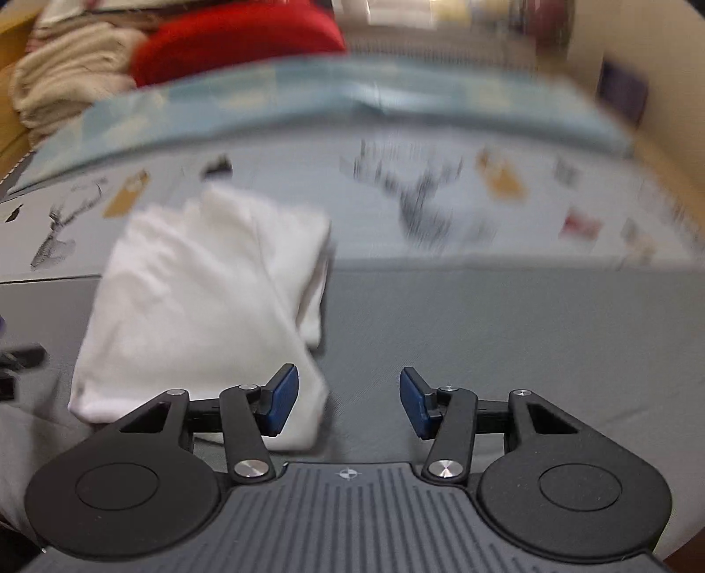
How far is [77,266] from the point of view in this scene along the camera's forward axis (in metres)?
0.350

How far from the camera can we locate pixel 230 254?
28.6 centimetres

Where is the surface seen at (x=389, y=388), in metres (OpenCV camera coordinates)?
(0.031, 0.075, 0.256)

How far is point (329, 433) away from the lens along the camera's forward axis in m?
0.233

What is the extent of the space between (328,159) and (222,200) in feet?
0.672

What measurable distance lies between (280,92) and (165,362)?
2.035ft

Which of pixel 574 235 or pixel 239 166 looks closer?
pixel 574 235

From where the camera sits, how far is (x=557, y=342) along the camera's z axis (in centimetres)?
27.4

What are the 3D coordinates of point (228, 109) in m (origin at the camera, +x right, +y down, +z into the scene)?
(-0.255, -0.389, 0.583)

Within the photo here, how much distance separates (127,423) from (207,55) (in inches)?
33.72

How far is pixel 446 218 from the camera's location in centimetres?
38.2

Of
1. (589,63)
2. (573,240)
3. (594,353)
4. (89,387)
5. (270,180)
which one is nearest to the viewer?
(89,387)

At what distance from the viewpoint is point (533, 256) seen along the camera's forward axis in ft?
1.130

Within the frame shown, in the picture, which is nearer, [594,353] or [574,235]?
[594,353]

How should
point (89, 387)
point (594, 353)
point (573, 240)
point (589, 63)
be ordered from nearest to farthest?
point (89, 387)
point (594, 353)
point (573, 240)
point (589, 63)

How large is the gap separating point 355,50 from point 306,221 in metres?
1.081

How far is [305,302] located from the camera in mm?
293

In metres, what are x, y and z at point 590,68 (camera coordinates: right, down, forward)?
(0.987, -0.932, 0.833)

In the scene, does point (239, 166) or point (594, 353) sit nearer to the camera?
point (594, 353)

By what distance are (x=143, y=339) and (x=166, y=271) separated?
0.242 ft

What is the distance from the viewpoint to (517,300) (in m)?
0.307

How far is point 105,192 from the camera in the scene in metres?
0.460

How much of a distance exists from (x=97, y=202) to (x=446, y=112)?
0.689 metres
